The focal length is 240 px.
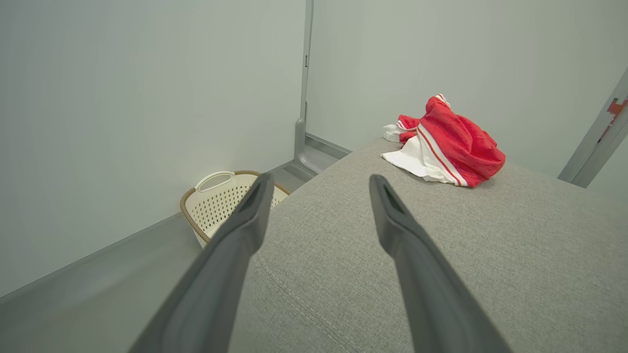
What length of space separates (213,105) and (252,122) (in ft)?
0.46

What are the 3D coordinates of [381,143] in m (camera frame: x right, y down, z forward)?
(0.149, -0.055, 0.520)

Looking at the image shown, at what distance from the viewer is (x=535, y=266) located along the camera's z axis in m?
0.25

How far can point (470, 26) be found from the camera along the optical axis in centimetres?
67.1

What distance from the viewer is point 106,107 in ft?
1.45

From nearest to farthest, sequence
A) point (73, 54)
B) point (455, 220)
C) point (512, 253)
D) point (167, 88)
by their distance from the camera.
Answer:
point (512, 253)
point (455, 220)
point (73, 54)
point (167, 88)

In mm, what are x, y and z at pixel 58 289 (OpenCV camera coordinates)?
(-570, 271, 500)

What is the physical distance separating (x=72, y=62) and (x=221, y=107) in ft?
0.97

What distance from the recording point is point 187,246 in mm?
650

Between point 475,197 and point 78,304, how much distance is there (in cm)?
79.8

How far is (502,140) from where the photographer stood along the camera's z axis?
2.360 ft

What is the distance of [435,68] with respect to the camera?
765 mm

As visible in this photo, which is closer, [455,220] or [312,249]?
[312,249]

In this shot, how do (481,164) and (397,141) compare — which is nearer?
(481,164)

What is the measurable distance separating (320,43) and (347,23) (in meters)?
0.14

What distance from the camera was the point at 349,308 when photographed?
221 millimetres

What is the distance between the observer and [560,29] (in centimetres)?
55.8

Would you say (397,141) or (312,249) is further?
(397,141)

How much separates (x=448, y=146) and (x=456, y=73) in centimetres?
49.5

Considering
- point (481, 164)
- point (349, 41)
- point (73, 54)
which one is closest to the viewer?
point (481, 164)

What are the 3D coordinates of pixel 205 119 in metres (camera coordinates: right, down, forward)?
(-0.273, -0.124, 0.605)

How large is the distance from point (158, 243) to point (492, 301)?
723 mm

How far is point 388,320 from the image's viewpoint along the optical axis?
211 millimetres
